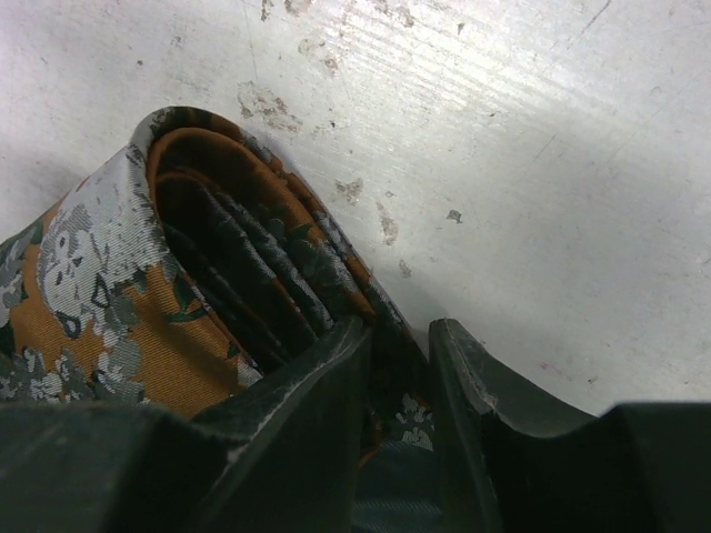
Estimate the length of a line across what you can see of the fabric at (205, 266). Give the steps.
Physical size: about 9.9 cm
Edges: (5, 242), (380, 288)
Apparent size = sqrt((380 - 5)^2 + (288 - 242)^2) = 378 px
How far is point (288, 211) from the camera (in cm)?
14.0
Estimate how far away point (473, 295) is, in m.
0.147
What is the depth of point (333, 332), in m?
0.124
